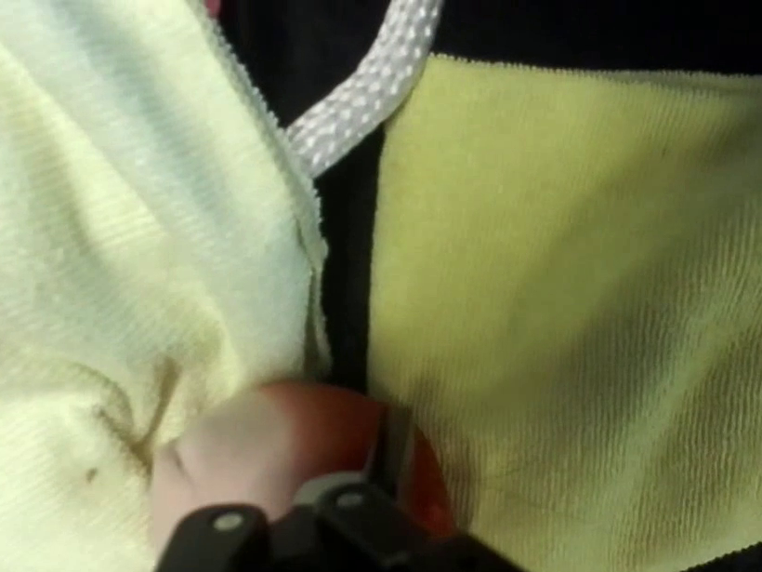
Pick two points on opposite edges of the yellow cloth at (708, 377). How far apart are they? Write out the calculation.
Actual size ≈ 14.7 cm
Endpoints: (697, 563), (727, 77)
Apparent size = √((727 − 697)² + (563 − 77)²) = 487 px
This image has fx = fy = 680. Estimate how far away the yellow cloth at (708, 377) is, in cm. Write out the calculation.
Depth = focal length × actual size ÷ apparent size = 680 × 14.7 ÷ 487 = 20.5 cm
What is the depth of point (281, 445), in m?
0.161
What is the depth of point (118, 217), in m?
0.161
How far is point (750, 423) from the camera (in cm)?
19.7
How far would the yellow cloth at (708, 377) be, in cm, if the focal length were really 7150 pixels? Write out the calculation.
Depth = focal length × actual size ÷ apparent size = 7150 × 14.7 ÷ 487 = 215.8 cm
